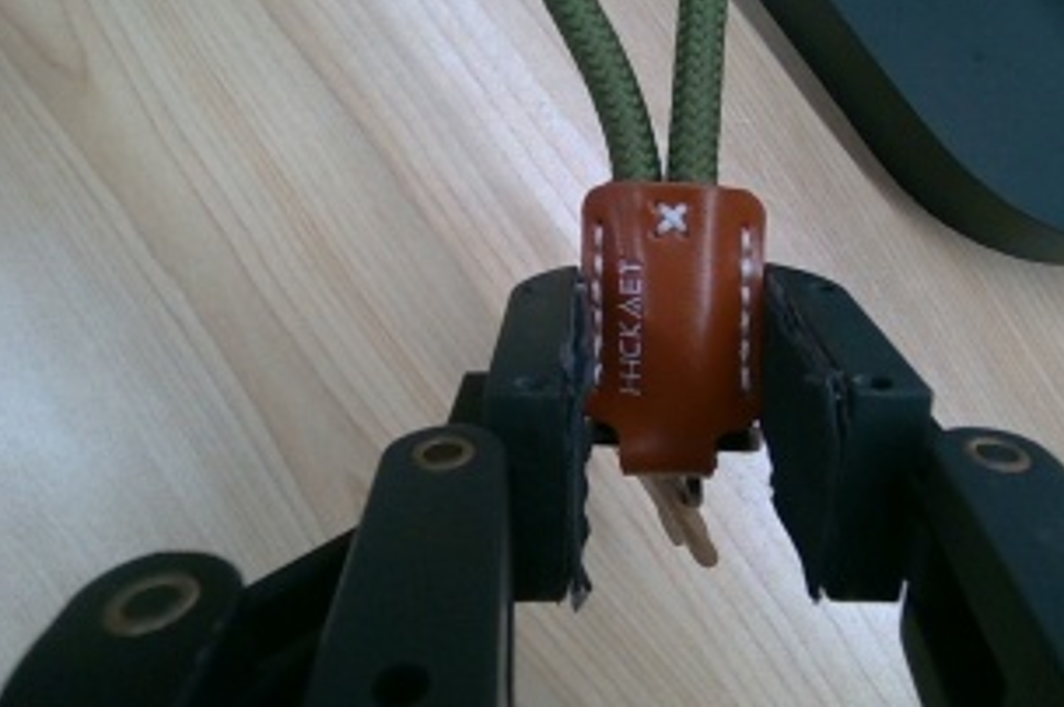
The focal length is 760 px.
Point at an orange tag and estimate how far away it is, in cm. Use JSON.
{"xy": [673, 236], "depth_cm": 9.2}
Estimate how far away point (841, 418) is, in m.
0.075
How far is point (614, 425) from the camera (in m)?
0.093
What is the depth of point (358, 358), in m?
0.213
